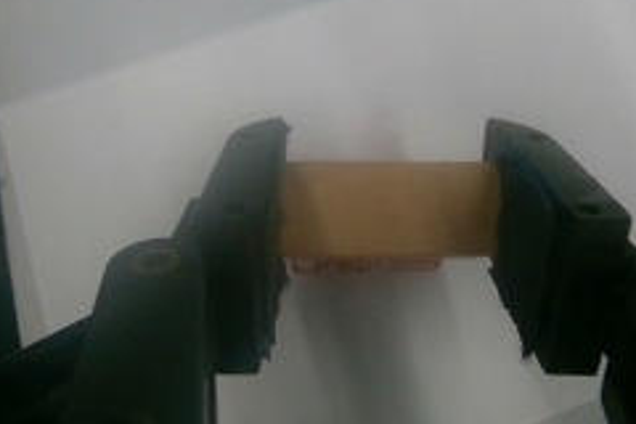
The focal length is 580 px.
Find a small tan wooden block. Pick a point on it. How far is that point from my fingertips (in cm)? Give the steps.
Where the fingertips would meet: at (383, 195), depth ≈ 11.2 cm
Small tan wooden block: at (385, 208), depth ≈ 9.0 cm
Forward = object depth − fingertip depth = 9.0 − 11.2 = -2.2 cm
Right of the fingertips ≈ -0.1 cm
Down from the fingertips ≈ 0.0 cm
Straight-line distance = √(forward² + right² + down²) = √((-2.2)² + (-0.1)² + 0.0²) = 2.2 cm
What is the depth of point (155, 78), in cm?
13.3
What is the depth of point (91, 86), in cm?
13.3
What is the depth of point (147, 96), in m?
0.132
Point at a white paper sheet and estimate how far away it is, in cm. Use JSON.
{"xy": [401, 33], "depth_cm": 13.6}
